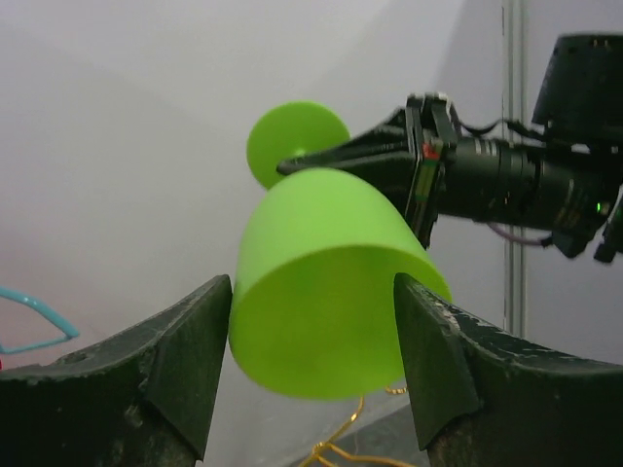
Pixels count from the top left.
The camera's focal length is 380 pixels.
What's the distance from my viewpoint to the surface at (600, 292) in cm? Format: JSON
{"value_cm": 69.4}
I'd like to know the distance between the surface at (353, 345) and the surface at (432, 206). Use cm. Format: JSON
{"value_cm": 11.5}
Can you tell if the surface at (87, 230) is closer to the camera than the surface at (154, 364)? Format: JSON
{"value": false}
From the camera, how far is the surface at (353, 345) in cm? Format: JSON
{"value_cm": 14.3}
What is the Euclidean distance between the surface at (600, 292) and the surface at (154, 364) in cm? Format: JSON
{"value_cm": 83.4}
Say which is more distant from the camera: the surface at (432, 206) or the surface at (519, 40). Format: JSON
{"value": "surface at (519, 40)"}
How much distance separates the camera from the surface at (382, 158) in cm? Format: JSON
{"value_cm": 21.3}
